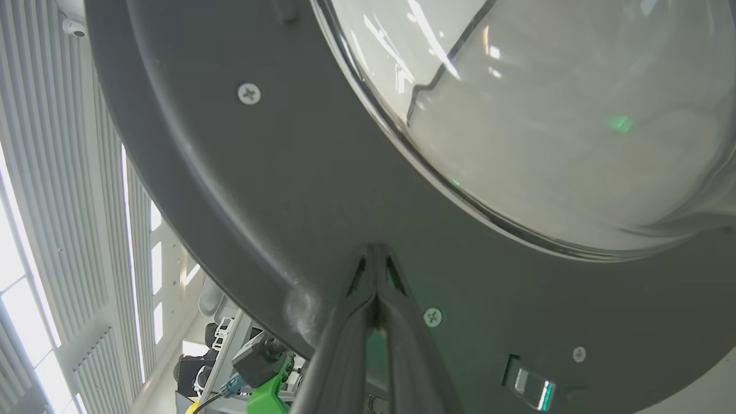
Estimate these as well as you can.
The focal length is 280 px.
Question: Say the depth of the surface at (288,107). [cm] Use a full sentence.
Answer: In this image, the depth of the surface at (288,107) is roughly 10.1 centimeters.

